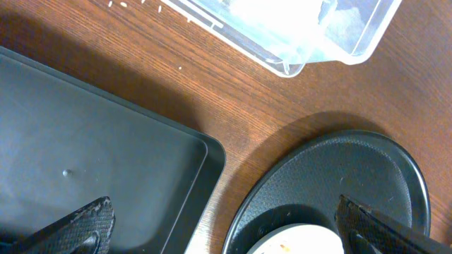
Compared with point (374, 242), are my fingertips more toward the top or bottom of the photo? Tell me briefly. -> The fingertips are closer to the top edge than point (374, 242).
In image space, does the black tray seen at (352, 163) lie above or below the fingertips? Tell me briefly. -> The black tray seen at (352, 163) appears above the fingertips in the image.
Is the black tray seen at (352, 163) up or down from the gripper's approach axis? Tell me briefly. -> It's down.
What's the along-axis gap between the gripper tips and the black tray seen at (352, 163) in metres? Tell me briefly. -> Looks like 0.207 m.
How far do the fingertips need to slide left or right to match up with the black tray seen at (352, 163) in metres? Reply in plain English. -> 0.184 m right to line up with the black tray seen at (352, 163).
